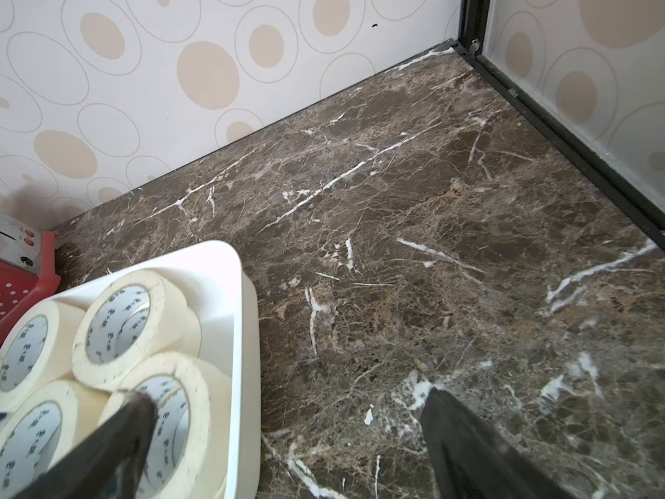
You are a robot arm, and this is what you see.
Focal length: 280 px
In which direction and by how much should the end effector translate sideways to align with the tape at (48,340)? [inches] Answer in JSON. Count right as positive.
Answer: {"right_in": -10.9}
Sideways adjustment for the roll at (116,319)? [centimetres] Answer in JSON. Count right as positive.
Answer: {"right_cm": -20.1}
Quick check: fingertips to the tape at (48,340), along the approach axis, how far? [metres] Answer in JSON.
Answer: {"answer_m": 0.172}
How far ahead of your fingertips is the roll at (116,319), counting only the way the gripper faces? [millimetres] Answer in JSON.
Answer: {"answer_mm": 185}
